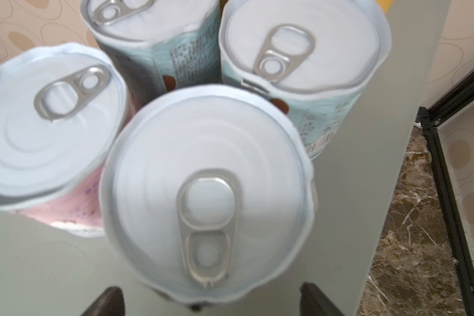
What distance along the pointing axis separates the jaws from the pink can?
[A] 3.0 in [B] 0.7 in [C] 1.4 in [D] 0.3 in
C
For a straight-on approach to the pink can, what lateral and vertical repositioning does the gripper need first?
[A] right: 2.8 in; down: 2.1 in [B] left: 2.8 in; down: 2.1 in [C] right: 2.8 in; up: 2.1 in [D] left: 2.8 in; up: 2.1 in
D
